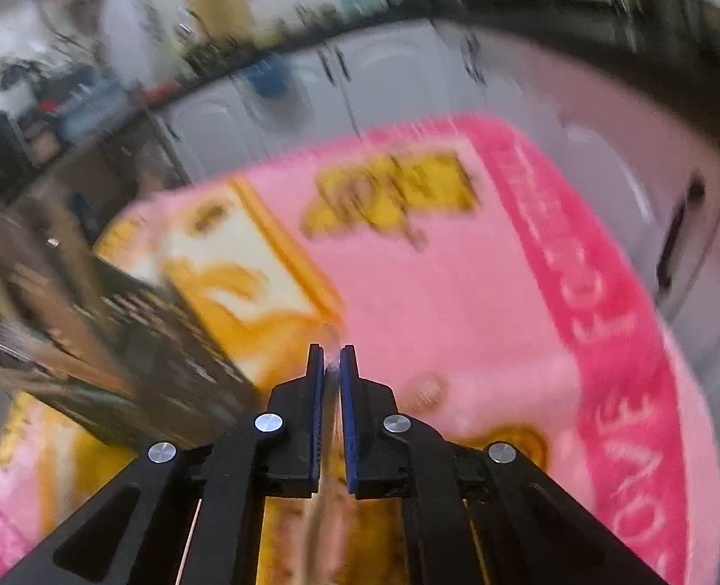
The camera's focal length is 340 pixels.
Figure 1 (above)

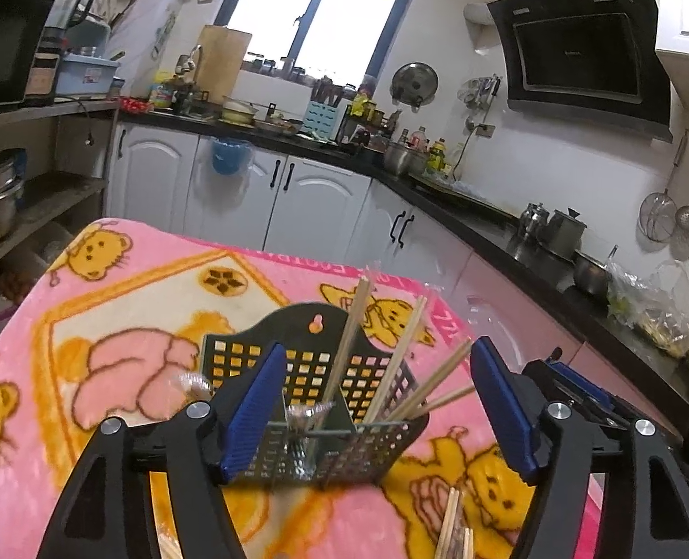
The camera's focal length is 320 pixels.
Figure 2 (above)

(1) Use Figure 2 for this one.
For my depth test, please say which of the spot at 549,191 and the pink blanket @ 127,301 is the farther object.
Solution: the spot at 549,191
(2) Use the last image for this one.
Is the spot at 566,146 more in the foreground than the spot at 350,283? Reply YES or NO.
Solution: NO
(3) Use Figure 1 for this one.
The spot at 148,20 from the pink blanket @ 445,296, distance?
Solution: approximately 207.1cm
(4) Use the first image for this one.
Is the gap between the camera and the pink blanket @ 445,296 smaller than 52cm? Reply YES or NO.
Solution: YES
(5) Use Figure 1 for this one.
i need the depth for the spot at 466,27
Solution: approximately 64.5cm
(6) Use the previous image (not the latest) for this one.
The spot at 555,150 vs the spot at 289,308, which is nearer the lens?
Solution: the spot at 289,308
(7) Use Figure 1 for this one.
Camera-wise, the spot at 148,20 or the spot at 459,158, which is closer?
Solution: the spot at 459,158
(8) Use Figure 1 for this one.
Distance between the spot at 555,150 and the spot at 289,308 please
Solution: approximately 47.6cm
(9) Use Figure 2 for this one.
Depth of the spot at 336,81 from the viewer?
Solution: approximately 173.9cm
